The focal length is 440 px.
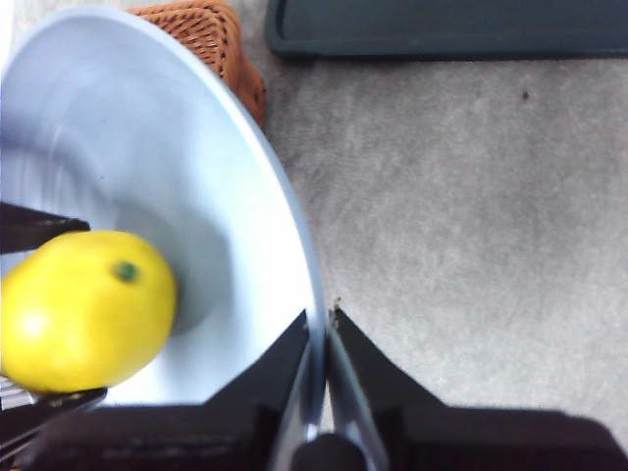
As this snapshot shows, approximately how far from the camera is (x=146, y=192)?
17.8cm

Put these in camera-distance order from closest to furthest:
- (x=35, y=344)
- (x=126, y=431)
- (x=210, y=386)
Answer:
(x=126, y=431) < (x=35, y=344) < (x=210, y=386)

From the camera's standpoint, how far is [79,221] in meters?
0.191

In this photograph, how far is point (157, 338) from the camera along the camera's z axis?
168 mm

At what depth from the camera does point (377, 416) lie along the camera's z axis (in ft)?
0.240

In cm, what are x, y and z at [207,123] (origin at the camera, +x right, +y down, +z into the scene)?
(-3.8, -3.6, 14.6)

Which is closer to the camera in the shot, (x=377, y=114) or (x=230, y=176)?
(x=230, y=176)

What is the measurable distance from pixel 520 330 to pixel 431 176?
0.315 feet

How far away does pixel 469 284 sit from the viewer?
242mm

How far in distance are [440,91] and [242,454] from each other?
24.1 centimetres

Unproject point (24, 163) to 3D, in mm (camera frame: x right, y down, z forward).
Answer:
(-128, -30, 191)

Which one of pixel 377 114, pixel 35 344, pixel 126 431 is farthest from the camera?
pixel 377 114

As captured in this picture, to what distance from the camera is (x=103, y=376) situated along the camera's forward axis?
0.507ft

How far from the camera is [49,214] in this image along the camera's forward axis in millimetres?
185

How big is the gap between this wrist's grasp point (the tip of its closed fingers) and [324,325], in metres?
0.012

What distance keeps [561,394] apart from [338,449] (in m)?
0.182

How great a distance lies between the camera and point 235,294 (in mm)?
165

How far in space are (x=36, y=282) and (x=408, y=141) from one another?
20.2 centimetres

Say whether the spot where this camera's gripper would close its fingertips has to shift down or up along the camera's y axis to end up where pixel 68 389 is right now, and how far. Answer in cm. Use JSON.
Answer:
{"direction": "down", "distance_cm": 2.4}

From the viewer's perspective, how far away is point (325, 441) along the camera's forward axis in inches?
3.14

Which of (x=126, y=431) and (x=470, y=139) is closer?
(x=126, y=431)

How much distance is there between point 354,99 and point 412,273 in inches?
4.73

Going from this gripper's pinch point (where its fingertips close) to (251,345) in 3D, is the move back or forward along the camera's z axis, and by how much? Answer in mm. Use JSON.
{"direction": "forward", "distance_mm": 40}

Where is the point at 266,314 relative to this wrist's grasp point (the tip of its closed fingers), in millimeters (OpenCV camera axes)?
(-21, -1, 33)

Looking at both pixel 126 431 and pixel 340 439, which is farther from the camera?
pixel 340 439

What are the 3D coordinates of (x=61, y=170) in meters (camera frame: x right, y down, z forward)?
(-0.113, -0.028, 0.193)

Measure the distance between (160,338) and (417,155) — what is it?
174 mm
